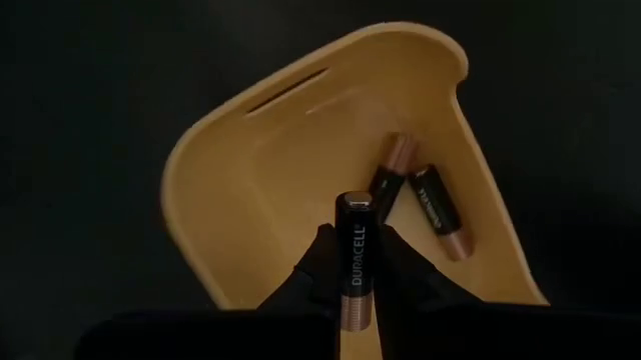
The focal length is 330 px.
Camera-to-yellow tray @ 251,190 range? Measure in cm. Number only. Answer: 16.4
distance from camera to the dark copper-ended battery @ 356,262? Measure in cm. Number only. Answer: 9.3
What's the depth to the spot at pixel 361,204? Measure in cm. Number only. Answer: 9.6
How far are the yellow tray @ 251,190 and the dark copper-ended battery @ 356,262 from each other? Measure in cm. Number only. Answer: 8.7
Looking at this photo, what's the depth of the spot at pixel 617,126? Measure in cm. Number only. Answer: 15.6
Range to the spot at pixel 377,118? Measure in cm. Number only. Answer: 15.5
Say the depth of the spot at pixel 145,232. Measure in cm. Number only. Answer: 17.4
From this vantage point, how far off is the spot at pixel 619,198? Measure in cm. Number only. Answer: 16.5
